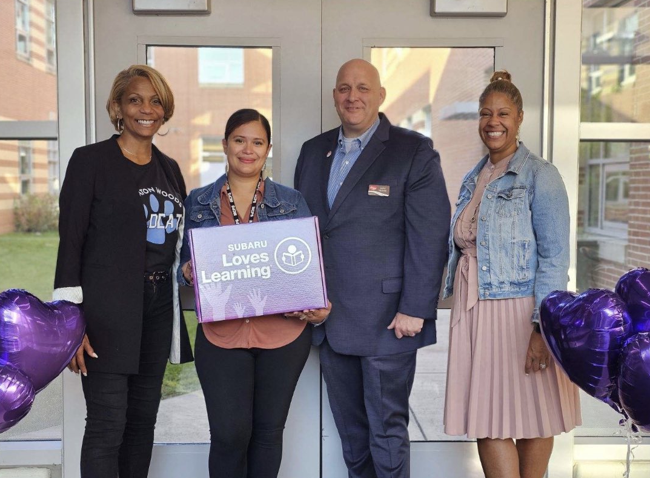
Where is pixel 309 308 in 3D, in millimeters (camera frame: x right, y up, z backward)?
(-52, -238, -2186)

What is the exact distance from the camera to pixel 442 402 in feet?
9.85

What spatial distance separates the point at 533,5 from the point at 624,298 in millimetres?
1493

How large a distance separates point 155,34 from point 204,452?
74.7 inches

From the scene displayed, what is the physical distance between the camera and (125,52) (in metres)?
2.81

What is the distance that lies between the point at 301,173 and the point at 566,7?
1390 mm

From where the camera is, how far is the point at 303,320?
2.32m

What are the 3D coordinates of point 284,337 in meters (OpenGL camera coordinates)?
(-0.15, -0.35, -2.29)

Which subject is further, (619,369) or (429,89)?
(429,89)

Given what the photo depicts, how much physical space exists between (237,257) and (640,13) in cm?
261

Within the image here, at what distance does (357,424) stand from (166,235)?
1079 millimetres

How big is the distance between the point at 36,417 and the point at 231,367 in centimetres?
133

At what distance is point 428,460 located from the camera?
297 cm

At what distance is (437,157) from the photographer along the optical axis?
2509 mm

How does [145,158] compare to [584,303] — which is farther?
[145,158]

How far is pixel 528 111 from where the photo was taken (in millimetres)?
2890

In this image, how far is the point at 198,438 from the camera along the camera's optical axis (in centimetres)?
297

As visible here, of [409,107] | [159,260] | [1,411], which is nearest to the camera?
[1,411]

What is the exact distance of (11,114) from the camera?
287 centimetres

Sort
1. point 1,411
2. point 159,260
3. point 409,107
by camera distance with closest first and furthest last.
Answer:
point 1,411 < point 159,260 < point 409,107

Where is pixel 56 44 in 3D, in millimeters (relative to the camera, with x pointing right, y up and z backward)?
(-1165, 844, -2775)

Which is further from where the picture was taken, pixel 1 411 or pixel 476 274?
pixel 476 274

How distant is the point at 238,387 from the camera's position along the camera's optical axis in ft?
7.42
